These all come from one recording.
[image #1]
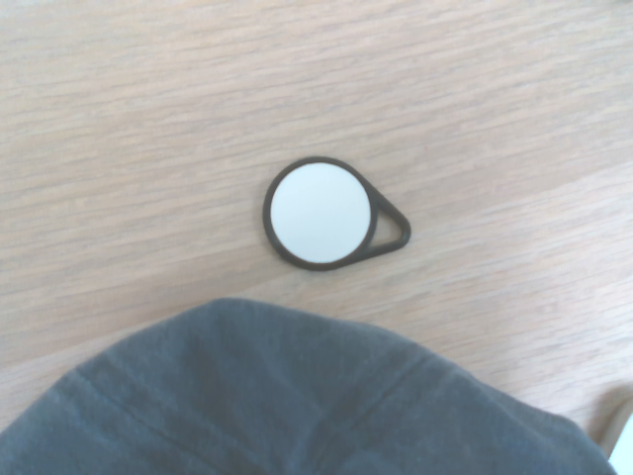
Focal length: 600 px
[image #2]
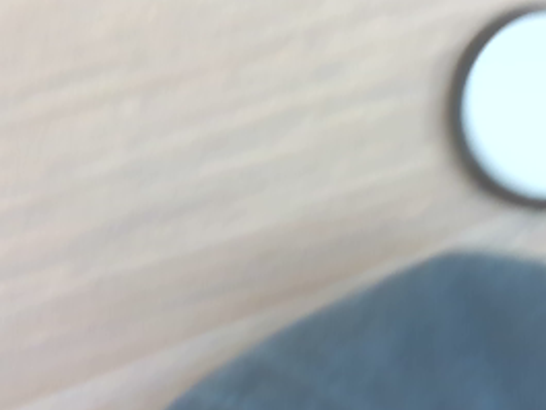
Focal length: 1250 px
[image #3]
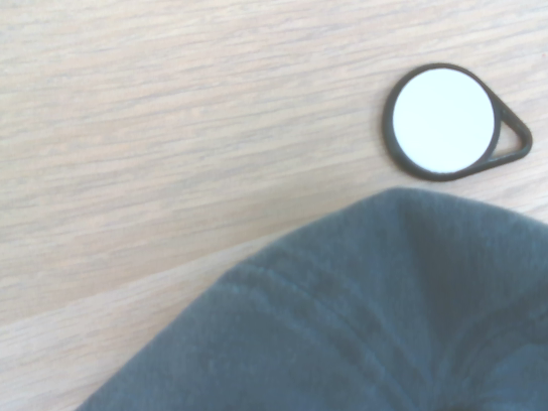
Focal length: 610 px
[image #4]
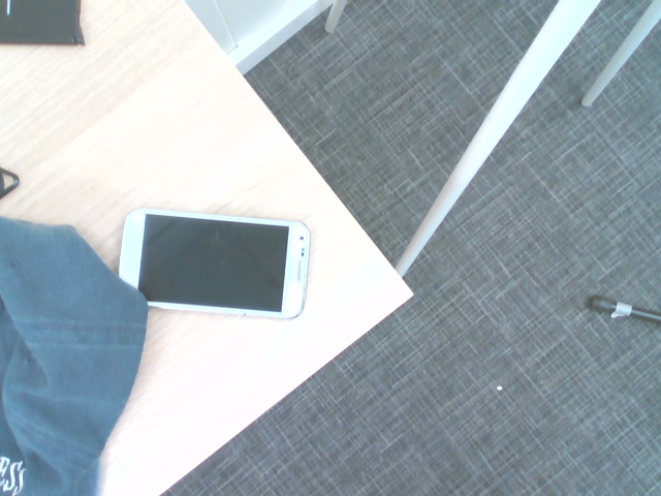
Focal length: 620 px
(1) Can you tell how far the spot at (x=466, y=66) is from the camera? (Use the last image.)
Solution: around 44.2 inches
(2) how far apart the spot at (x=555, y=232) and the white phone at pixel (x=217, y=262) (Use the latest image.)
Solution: around 31.0 inches
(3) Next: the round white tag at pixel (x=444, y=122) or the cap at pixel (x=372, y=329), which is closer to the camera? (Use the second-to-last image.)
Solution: the cap
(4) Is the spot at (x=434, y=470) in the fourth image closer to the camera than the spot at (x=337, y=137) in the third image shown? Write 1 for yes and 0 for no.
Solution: 0
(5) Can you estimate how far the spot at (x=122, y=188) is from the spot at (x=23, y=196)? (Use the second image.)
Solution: around 0.6 inches
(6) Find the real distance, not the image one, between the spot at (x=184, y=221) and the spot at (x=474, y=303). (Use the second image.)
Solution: around 2.4 inches
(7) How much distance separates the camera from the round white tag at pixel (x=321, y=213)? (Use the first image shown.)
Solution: around 7.0 inches
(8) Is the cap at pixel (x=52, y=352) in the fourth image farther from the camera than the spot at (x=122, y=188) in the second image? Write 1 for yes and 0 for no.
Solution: 1
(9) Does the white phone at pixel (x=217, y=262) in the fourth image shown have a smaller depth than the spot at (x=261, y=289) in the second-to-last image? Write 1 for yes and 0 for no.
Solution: 0
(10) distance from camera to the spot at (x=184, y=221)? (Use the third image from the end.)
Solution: around 8.2 inches
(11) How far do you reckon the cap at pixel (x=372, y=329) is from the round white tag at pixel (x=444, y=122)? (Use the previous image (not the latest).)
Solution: around 2.9 inches
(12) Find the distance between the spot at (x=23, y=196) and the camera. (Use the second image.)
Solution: around 8.1 inches
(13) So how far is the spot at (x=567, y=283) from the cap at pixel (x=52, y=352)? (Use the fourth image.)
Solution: around 34.4 inches
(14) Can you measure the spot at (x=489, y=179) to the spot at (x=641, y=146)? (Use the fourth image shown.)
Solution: around 10.5 inches
